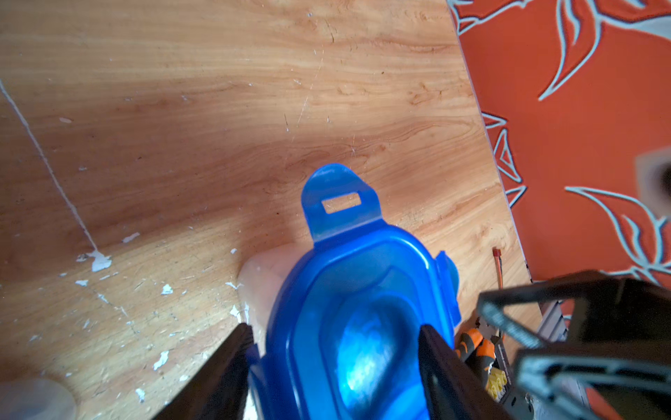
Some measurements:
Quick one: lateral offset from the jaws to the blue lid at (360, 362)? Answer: right by 0.007 metres
